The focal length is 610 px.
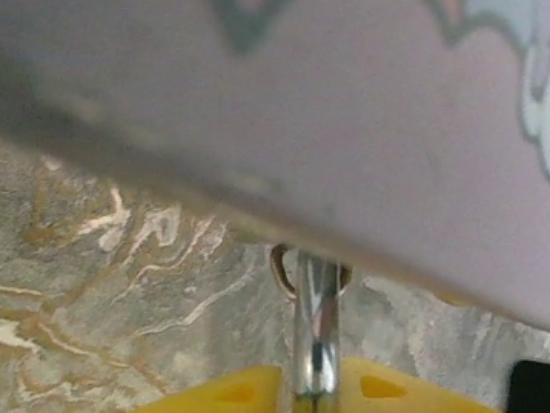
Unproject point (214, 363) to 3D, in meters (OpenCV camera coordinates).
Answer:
(-0.013, 0.034, 0.133)

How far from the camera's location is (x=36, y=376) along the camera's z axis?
101 millimetres

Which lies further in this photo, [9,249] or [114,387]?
[114,387]

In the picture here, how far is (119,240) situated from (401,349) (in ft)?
0.393

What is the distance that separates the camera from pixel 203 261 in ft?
0.403

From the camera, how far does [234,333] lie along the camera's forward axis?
13.5 centimetres

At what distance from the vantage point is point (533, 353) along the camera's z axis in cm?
30.7

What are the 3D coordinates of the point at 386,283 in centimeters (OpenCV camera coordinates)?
(3.3, 2.2, 17.9)

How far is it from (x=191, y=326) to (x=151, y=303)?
13mm

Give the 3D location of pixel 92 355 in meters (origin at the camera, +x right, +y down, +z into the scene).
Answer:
(-0.032, 0.026, 0.109)

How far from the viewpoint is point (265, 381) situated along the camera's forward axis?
3.22 inches

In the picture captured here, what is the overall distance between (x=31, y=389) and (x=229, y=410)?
44 millimetres

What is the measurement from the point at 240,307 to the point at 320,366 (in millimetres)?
60

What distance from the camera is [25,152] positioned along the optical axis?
0.296ft

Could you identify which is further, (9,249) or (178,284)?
(178,284)

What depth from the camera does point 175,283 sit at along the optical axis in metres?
0.119

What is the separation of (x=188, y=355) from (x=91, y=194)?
0.043 metres

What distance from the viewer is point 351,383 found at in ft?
0.269

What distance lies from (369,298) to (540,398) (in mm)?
69

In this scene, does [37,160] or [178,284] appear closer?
[37,160]

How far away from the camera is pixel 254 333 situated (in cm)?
14.0
